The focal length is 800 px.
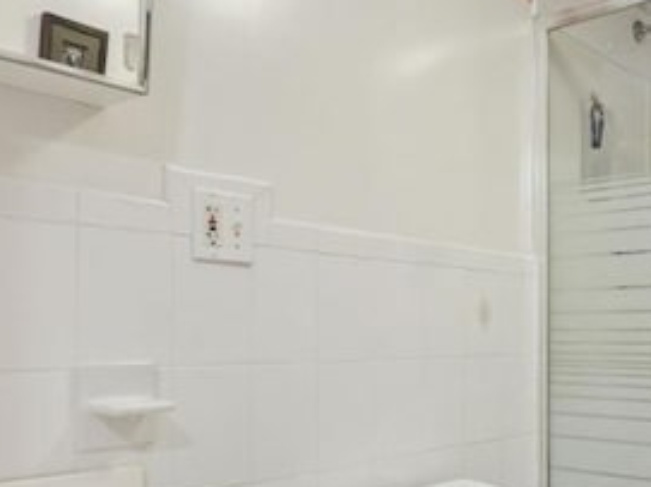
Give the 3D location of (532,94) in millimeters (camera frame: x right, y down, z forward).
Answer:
(568, -399, 2194)

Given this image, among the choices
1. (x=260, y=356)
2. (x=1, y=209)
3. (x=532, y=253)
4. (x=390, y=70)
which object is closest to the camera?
(x=1, y=209)

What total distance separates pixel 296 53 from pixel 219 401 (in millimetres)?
666

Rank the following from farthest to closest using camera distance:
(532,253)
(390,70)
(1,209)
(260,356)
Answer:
(532,253), (390,70), (260,356), (1,209)

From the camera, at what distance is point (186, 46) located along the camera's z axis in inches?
54.1

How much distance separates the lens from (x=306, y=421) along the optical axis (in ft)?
4.81

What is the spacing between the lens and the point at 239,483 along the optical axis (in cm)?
135

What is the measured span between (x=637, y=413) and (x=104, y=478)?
1338 millimetres

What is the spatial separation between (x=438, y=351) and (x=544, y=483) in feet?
1.93

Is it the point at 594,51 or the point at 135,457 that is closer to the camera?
the point at 135,457

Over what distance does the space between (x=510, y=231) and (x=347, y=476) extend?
86cm

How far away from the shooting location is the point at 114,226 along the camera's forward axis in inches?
48.8

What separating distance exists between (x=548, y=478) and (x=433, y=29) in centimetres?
118

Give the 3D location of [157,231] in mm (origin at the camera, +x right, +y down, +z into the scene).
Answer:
(-259, -14, 1291)

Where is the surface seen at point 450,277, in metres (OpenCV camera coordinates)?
(0.29, 0.08, 1.83)

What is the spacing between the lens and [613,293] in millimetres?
1991

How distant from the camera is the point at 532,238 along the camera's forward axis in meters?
2.14

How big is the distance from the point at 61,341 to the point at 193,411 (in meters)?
0.25

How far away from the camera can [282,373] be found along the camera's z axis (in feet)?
4.72

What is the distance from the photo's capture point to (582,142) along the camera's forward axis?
2.14 meters

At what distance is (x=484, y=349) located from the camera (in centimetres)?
191

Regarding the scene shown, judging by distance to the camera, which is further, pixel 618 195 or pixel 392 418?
pixel 618 195

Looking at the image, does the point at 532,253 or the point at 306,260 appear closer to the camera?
the point at 306,260
